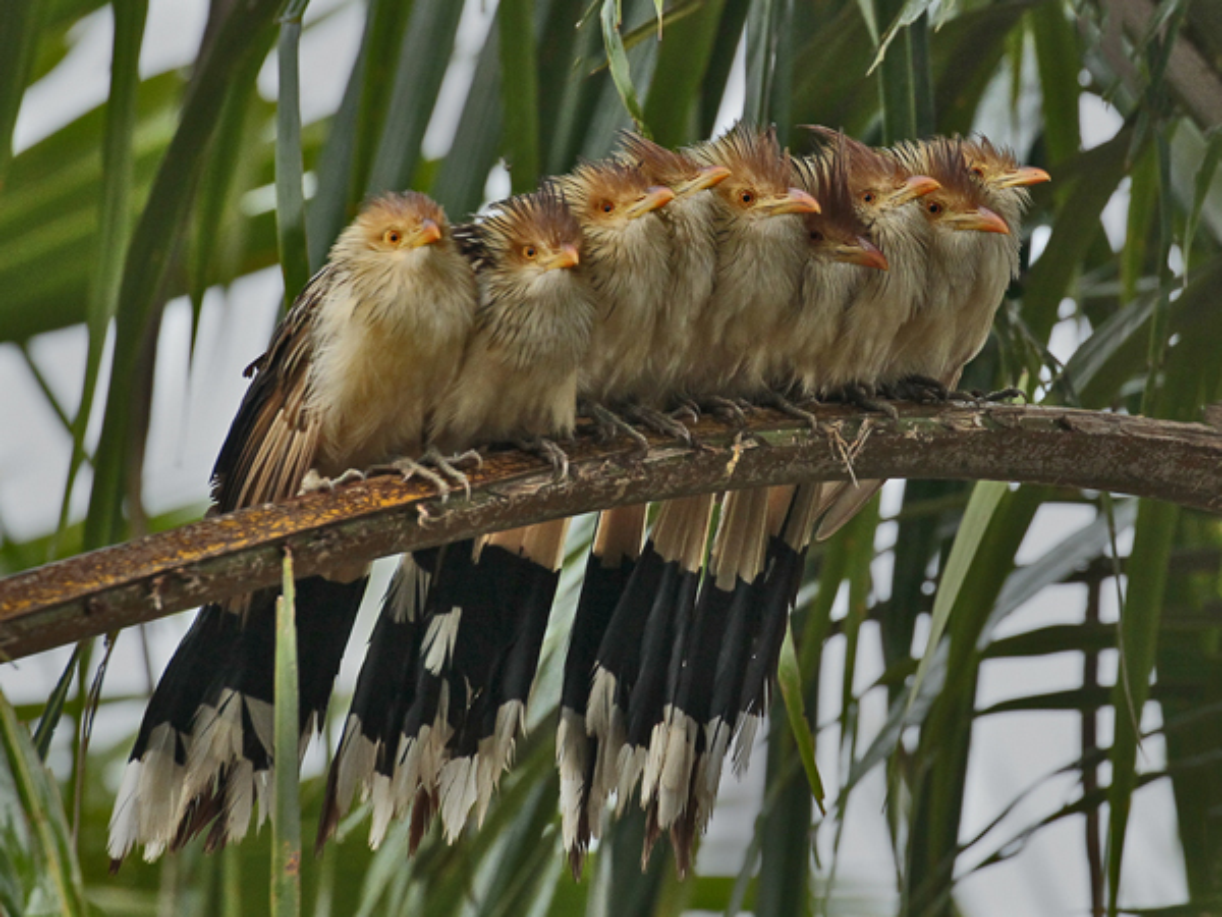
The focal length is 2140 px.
Can you estimate how long the bird at column 687, row 522 is?
Answer: 34.0 centimeters
The bird at column 687, row 522 — depth?
Answer: 98.1 centimeters
